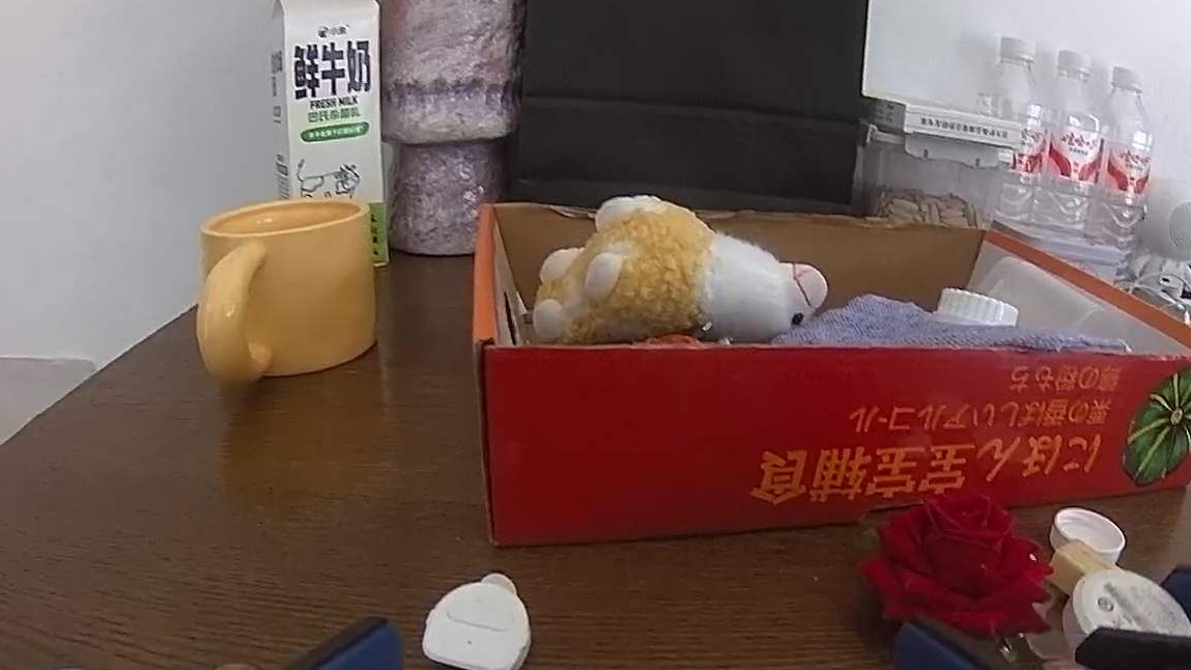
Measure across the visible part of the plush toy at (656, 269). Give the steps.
True size: about 13.1 cm
Opposite edges: (540, 270), (813, 268)
Size in pixels = sqrt((813 - 540)^2 + (270 - 268)^2) = 273 px
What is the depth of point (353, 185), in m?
0.520
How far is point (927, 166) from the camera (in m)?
0.542
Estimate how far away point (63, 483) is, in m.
0.260
